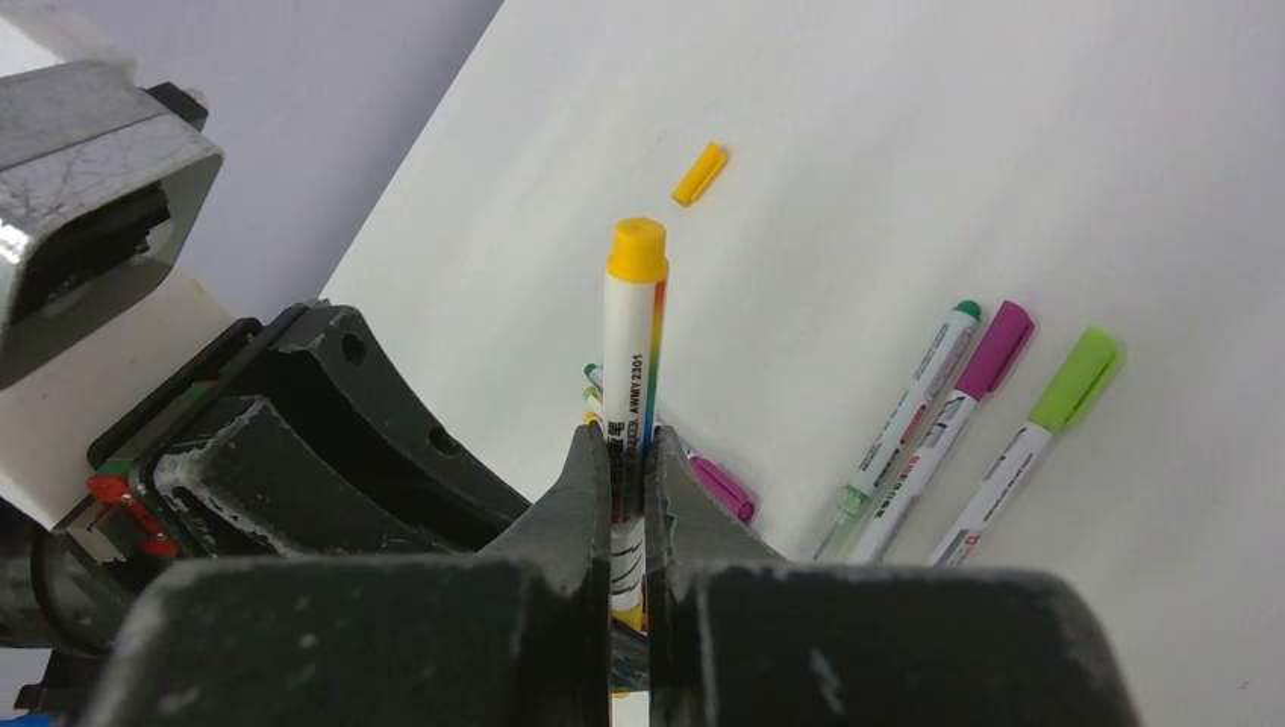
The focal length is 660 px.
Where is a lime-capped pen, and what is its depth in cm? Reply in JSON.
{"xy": [1094, 359], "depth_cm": 23.7}
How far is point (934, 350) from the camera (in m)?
0.271
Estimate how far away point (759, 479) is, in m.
0.310
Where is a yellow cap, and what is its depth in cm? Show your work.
Pixel: (635, 264)
Endpoints: (637, 218), (637, 282)
Size in pixels = 282 - 218 = 64 px
Real size ≈ 1.0 cm
Distance = focal length · real size / size in pixels = 660 · 1.0 / 64 = 10.3 cm
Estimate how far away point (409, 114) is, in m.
0.690
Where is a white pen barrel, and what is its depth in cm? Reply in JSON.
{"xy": [1014, 462], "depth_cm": 24.1}
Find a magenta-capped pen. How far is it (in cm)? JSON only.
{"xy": [1005, 336], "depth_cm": 25.8}
